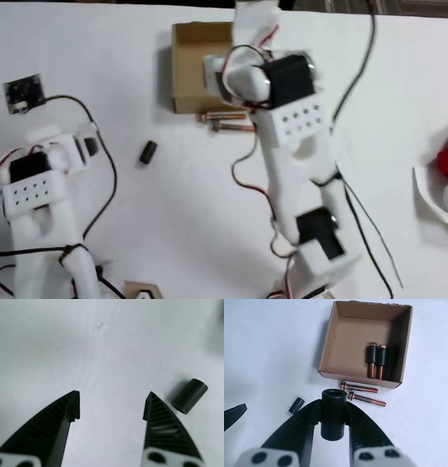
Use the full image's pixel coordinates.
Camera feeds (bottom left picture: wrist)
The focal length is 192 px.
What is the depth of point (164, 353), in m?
0.196
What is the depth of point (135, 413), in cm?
19.3
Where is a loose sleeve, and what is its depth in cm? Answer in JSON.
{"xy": [190, 396], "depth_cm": 18.1}
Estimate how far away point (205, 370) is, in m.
0.196
